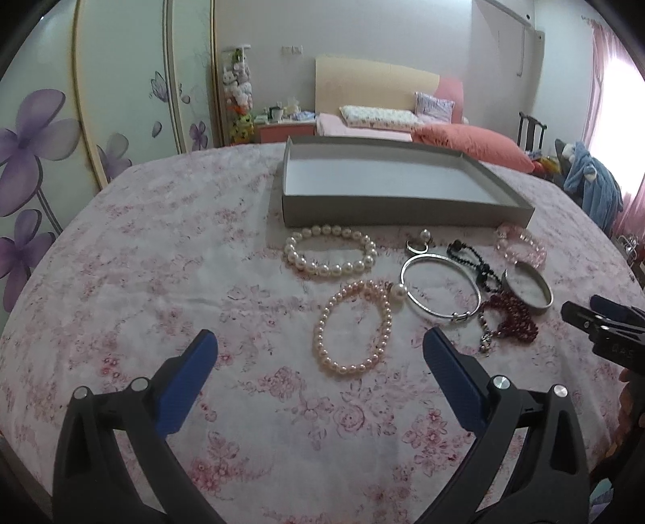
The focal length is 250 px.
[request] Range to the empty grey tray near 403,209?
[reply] approx. 8.9in
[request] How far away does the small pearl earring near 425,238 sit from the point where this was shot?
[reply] approx. 8.6in
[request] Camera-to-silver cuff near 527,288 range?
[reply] approx. 7.1in
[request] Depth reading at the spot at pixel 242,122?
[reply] approx. 69.3in
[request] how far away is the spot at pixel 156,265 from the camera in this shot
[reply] approx. 7.5in
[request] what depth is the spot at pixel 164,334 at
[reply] approx. 5.6in
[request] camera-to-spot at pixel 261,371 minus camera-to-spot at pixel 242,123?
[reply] approx. -64.1in
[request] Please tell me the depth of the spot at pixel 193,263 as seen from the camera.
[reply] approx. 7.7in
